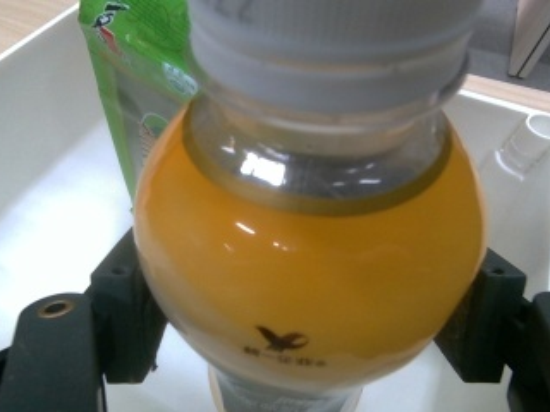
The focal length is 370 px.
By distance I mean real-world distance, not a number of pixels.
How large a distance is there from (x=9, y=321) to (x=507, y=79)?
1.657 meters

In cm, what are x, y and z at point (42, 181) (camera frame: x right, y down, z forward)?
(-16.3, -1.7, 25.1)

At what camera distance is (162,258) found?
0.205 feet

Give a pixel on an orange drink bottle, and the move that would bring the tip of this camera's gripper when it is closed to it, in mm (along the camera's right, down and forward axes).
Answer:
(310, 258), offset (2, 1, -56)

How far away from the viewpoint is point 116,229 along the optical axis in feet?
0.767

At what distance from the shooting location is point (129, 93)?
5.68 inches

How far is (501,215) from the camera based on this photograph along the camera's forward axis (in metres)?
0.203

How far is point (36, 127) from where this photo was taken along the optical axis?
0.238m

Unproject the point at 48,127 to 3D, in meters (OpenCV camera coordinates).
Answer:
(-0.154, -0.053, 0.245)

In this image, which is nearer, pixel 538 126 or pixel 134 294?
pixel 134 294

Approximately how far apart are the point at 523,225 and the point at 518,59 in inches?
61.05

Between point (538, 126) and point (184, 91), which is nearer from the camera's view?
point (184, 91)

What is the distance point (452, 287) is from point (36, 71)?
10.23 inches

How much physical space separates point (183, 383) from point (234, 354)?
0.143 meters

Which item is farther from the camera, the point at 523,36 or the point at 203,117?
the point at 523,36

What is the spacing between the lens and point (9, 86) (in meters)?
0.212

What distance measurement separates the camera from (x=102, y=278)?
0.067 meters

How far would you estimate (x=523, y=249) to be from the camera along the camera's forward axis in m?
0.161
